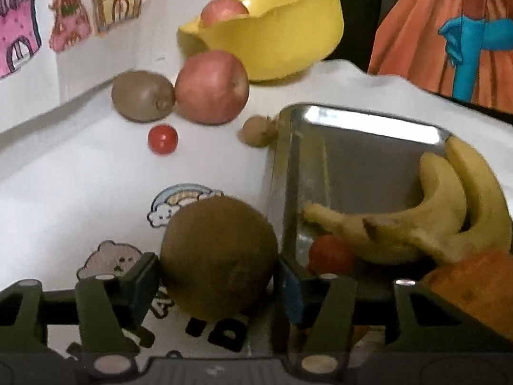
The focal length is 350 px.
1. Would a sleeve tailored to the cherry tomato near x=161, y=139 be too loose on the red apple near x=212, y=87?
No.
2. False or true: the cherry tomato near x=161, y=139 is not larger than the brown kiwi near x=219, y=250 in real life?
True.
